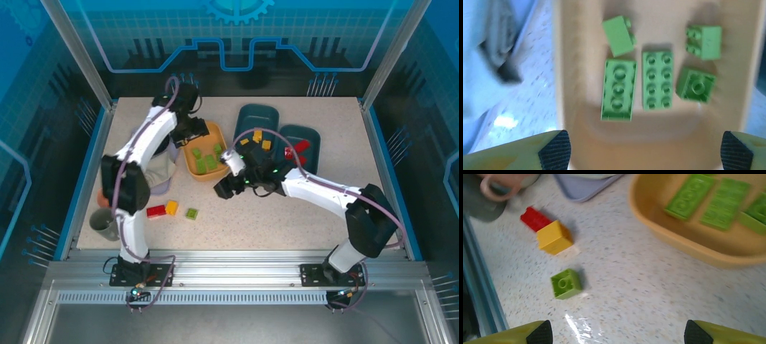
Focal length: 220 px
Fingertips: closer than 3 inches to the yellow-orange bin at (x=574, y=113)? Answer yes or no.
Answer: no
